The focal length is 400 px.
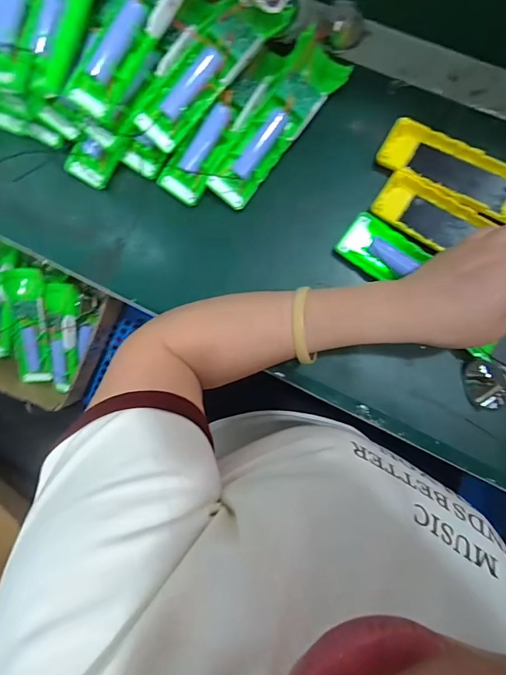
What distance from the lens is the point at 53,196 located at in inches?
16.80

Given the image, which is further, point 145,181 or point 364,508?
point 145,181

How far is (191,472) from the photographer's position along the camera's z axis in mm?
218

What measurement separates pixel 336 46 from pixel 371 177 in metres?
0.14

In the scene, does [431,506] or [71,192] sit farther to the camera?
[71,192]

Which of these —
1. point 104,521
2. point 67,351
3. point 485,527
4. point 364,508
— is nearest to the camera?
point 104,521

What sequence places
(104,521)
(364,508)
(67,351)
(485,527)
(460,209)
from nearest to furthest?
(104,521) < (364,508) < (485,527) < (460,209) < (67,351)

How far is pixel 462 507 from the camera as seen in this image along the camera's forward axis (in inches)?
10.86

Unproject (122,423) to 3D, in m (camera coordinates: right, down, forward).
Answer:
(-0.074, 0.049, 0.228)

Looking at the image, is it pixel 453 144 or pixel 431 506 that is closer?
pixel 431 506

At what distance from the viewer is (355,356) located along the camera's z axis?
384 mm

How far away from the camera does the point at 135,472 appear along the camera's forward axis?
0.665 feet

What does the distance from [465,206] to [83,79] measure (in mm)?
349

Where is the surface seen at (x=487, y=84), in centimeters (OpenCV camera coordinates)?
(21.7, -23.5, 37.2)

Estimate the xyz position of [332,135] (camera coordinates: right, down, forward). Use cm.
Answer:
(7.7, -19.6, 38.9)

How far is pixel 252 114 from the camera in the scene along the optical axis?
14.44 inches

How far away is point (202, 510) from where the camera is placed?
0.20m

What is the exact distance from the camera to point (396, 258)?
342mm

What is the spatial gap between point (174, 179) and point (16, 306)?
32.5 centimetres

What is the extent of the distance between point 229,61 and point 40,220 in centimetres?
25.1

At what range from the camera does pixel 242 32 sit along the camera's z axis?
0.35 m

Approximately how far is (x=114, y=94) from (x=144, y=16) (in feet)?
0.20

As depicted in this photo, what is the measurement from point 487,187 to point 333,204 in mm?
136
